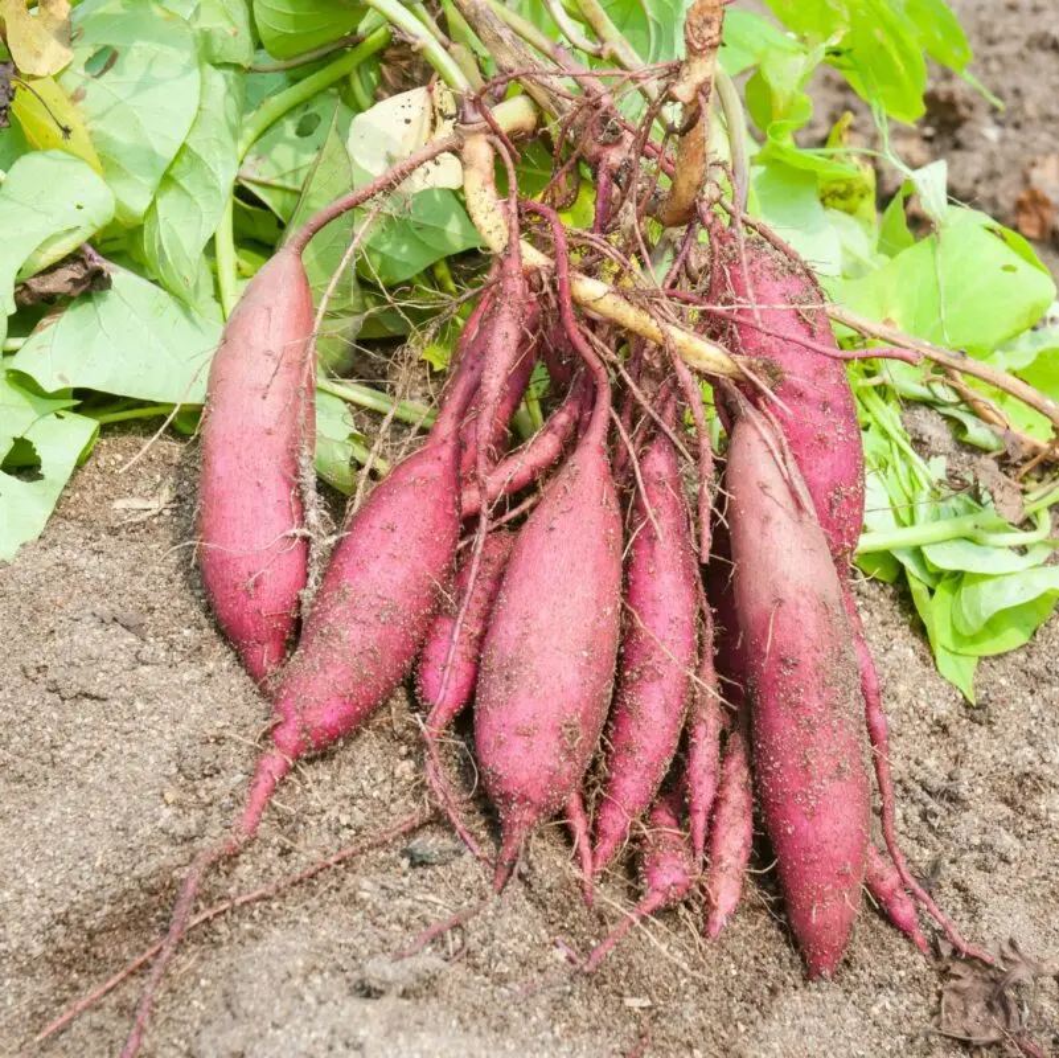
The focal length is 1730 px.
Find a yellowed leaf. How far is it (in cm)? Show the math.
Location: (52, 121)
Opposite edges: (17, 85), (102, 173)
Size in the image = √((102 − 17)² + (173 − 85)²) = 122 px
Actual size ≈ 4.8 cm
Depth = focal length × actual size / size in the image = 1730 × 4.8 / 122 = 68.1 cm
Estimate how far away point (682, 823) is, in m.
0.609
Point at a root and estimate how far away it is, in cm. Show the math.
Location: (232, 905)
Opposite edges: (33, 1040), (430, 810)
Size in the image = √((430 − 33)² + (1040 − 810)²) = 459 px
Actual size ≈ 14.8 cm
Depth = focal length × actual size / size in the image = 1730 × 14.8 / 459 = 55.8 cm
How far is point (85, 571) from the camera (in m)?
0.648
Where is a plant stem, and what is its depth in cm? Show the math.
Location: (310, 89)
Opposite edges: (238, 146), (410, 16)
Size in the image = √((410 − 238)² + (146 − 16)²) = 216 px
Actual size ≈ 9.1 cm
Depth = focal length × actual size / size in the image = 1730 × 9.1 / 216 = 72.9 cm
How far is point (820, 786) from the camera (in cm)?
59.1
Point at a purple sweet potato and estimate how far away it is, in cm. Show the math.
Location: (352, 635)
Opposite edges: (130, 1053), (468, 392)
Size in the image = √((468 − 130)² + (1053 − 392)²) = 742 px
Actual size ≈ 26.1 cm
Depth = focal length × actual size / size in the image = 1730 × 26.1 / 742 = 60.9 cm
